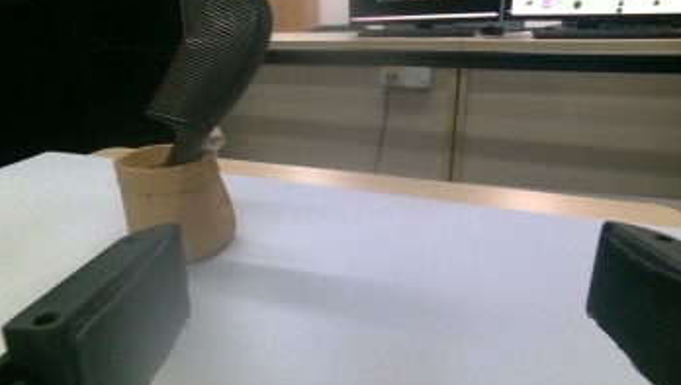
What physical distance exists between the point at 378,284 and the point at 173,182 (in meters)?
0.16

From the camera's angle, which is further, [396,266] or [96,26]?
[96,26]

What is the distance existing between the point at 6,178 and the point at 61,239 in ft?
0.74

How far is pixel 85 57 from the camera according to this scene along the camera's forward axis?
4.573 feet

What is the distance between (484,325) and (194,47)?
250mm

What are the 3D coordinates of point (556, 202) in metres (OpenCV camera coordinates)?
(0.233, 0.011, 0.450)

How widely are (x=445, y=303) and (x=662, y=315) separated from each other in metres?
0.21

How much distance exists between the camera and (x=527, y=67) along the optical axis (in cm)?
105.7

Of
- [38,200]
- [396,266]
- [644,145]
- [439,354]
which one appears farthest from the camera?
[644,145]

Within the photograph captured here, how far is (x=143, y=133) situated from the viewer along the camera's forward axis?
4.780ft

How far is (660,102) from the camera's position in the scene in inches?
48.96

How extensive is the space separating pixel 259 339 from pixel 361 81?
1368mm

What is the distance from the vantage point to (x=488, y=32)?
156.1 cm

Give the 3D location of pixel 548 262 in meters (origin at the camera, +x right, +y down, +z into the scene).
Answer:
(0.156, 0.053, 0.311)

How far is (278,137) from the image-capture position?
1.72 meters

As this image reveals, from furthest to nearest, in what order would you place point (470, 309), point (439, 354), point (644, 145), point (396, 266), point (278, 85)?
point (278, 85)
point (644, 145)
point (396, 266)
point (470, 309)
point (439, 354)

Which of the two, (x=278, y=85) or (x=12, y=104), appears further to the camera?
(x=278, y=85)

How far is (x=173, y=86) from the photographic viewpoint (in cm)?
28.4

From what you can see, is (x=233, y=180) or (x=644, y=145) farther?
(x=644, y=145)

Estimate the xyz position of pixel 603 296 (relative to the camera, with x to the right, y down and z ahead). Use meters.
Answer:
(0.054, 0.021, 0.085)

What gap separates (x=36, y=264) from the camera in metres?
0.34

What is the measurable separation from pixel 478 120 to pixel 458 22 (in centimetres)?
48.6

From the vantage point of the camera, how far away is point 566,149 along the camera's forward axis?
1388mm
